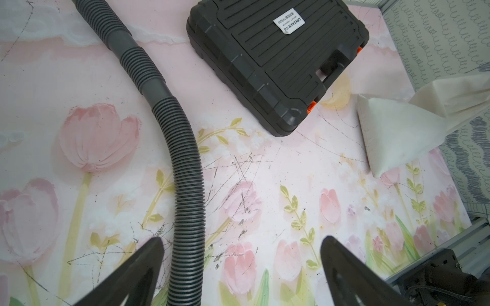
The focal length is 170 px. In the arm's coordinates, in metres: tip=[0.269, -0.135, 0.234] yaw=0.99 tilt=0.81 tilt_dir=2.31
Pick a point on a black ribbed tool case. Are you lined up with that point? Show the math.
Black ribbed tool case: at (264, 42)
Where the gripper would land if lowered straight down: (209, 220)
Offset right in the image ≈ 0.078 m
Offset up in the image ≈ 0.296 m
Image right, in the arm's axes = (cos(yaw), sin(yaw)) = (cos(0.99), sin(0.99)) = (0.549, 0.836)
Image up, in the arm's axes = (-sin(yaw), cos(yaw)) = (-0.836, 0.549)
Move = offset right · image right + offset up · image up = 0.078 · (0.549, 0.836) + 0.296 · (-0.836, 0.549) = (-0.205, 0.228) m
New position = tip + move = (0.269, -0.135) + (-0.205, 0.228) = (0.064, 0.093) m
Distance to move = √((-0.205)² + 0.228²) = 0.307 m
Lined up (within 0.02 m)? 0.307 ≥ 0.02, so no
